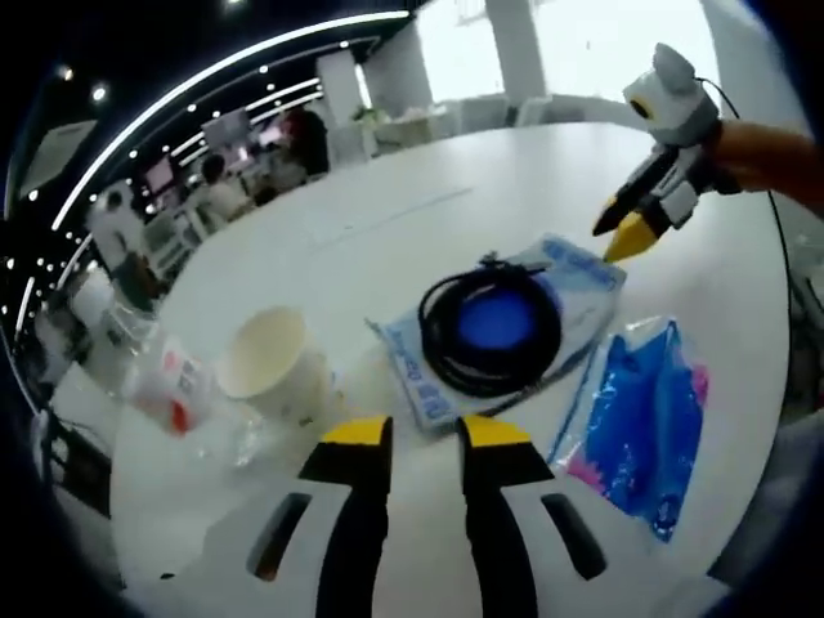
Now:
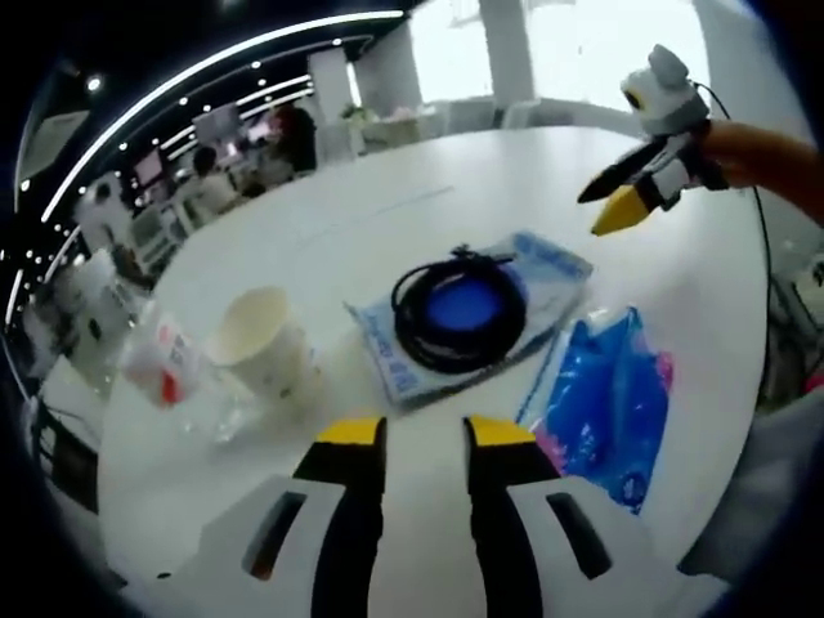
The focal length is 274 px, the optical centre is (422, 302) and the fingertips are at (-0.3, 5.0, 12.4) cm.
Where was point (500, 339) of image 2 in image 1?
[535, 358]
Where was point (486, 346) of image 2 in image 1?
[521, 366]
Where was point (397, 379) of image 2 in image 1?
[427, 404]
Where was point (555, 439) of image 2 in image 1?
[595, 465]
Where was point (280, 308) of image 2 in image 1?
[297, 332]
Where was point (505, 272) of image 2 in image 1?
[537, 282]
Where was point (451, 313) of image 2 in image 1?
[483, 329]
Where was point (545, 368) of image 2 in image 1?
[583, 388]
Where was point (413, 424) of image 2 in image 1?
[445, 449]
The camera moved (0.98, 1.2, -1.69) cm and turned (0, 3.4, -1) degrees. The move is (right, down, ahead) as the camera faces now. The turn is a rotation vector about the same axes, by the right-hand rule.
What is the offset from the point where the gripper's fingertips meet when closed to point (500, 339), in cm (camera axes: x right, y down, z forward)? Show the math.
In image 1: (535, 358)
Lens distortion: too large to triangulate
Depth ≈ 19.3 cm
Right of the camera = (x - centre x) · depth / focal length = (500 - 422) · 19.3 / 274 = 5.5 cm
Down from the camera = (y - centre y) · depth / focal length = (339 - 302) · 19.3 / 274 = 2.6 cm
Offset = (right, down, depth) - fingertips = (5.5, 2.6, 19.3) - (-0.3, 5.0, 12.4) = (5.8, -2.4, 6.9) cm
If I closed now, would that point be between the fingertips? no
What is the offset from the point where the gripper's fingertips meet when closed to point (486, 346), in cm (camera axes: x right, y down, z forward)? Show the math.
In image 1: (521, 366)
Lens distortion: too large to triangulate
Depth ≈ 19.0 cm
Right of the camera ≈ 4.5 cm
Down from the camera ≈ 3.2 cm
Offset = (right, down, depth) - fingertips = (4.5, 3.2, 19.0) - (-0.3, 5.0, 12.4) = (4.8, -1.8, 6.6) cm
If I closed now, would that point be between the fingertips? no
